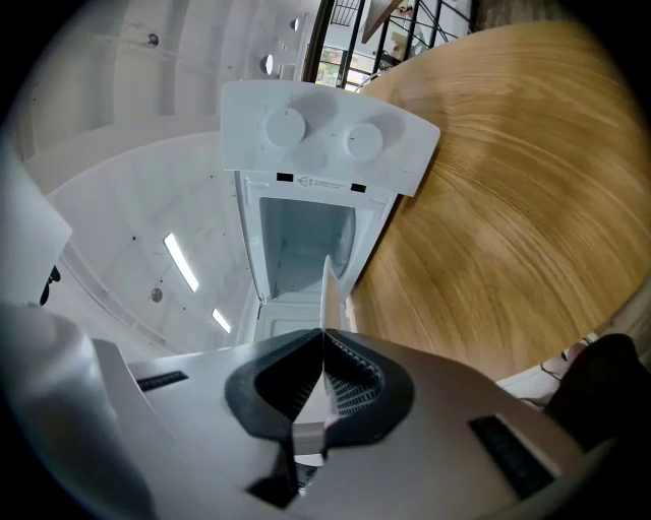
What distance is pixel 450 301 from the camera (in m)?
0.140

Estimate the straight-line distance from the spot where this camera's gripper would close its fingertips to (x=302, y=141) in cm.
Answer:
17.4

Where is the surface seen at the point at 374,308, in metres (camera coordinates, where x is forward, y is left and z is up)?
(0.304, -0.101, -0.107)

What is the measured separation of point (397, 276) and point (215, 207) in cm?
463.0

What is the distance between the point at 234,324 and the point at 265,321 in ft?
18.404

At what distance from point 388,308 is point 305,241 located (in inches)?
15.95

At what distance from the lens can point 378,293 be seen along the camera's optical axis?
295mm

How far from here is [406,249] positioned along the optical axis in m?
0.225

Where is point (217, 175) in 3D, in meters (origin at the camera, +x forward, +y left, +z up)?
(3.180, 2.798, 2.113)

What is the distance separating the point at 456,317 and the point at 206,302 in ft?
16.345

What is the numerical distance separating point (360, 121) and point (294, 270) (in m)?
0.443

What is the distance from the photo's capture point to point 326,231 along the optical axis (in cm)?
55.1

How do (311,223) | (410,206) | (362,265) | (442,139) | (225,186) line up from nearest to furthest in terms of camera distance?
1. (442,139)
2. (410,206)
3. (362,265)
4. (311,223)
5. (225,186)

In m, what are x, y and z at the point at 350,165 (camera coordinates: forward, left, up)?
(0.156, -0.027, 0.104)

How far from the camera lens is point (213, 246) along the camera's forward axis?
364.7 cm

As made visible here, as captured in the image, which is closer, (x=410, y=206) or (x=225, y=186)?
(x=410, y=206)

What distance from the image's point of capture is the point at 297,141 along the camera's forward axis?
0.403ft

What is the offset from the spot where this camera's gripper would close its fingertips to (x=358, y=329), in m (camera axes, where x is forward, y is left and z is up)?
(0.263, -0.090, -0.133)

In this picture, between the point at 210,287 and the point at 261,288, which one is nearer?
the point at 261,288

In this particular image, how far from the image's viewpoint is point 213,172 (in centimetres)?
300.7

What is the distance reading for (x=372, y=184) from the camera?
0.175 meters

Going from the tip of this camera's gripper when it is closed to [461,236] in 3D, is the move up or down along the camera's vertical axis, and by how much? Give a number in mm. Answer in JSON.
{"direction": "up", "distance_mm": 76}

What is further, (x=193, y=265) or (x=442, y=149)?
(x=193, y=265)

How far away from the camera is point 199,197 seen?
2809 millimetres

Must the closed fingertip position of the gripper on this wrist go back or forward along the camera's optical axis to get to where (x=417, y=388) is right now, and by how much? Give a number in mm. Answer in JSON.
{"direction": "back", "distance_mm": 64}

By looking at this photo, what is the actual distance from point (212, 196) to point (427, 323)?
15.134ft

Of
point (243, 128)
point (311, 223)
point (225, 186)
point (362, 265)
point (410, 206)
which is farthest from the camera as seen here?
point (225, 186)
